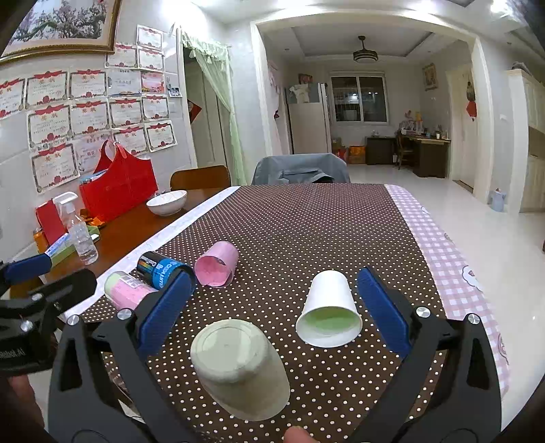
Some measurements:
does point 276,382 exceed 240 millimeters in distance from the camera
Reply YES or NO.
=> NO
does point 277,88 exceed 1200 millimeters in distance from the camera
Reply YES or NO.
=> YES
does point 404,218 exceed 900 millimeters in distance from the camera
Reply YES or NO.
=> NO
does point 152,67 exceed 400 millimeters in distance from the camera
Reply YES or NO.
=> YES
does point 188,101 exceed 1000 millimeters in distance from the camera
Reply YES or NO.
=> YES
